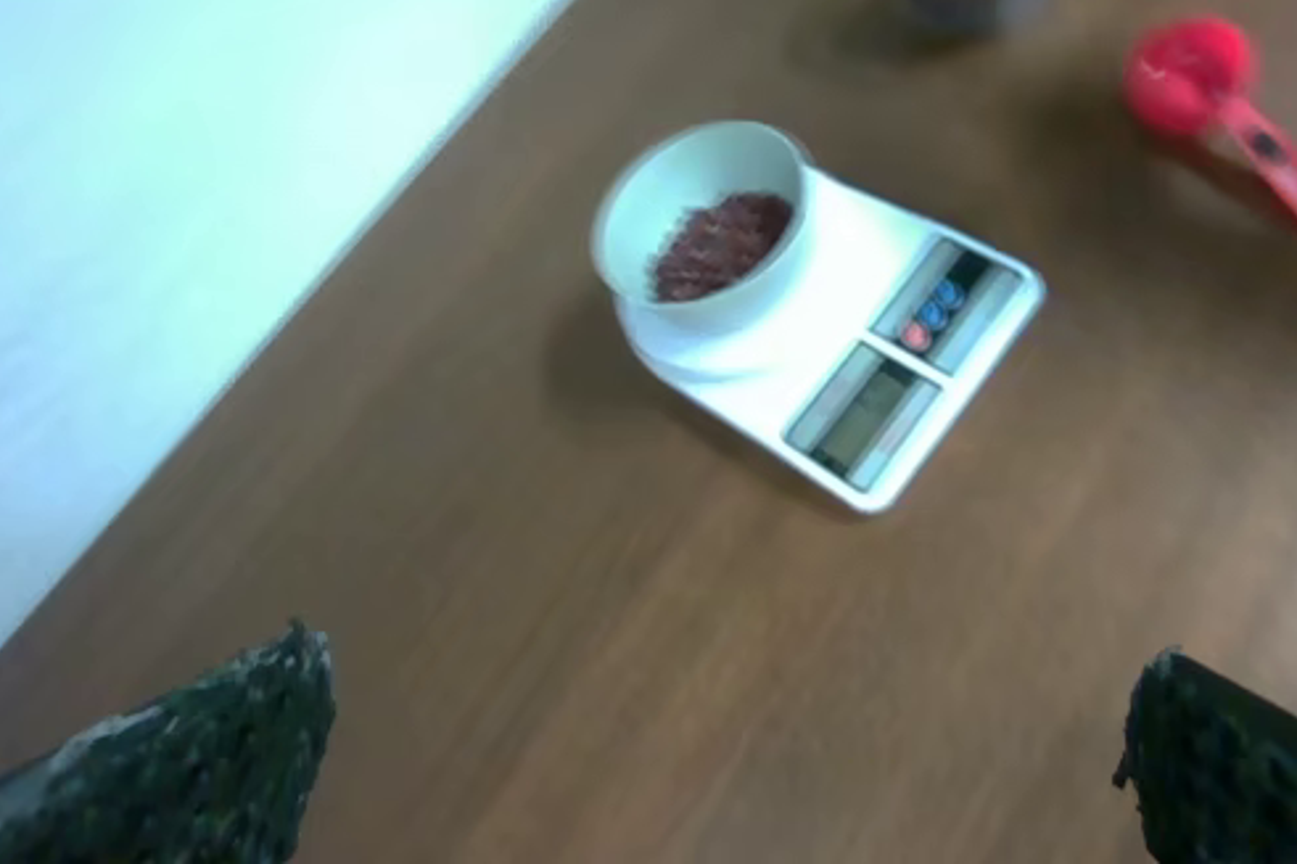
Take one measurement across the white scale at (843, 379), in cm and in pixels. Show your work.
True span ≈ 15.3 cm
Opposite edges: (743, 431), (892, 207)
Span in the image = √((892 - 743)² + (431 - 207)²) = 269 px
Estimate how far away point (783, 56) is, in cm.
61.9
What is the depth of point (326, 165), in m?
0.67
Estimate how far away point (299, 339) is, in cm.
66.5
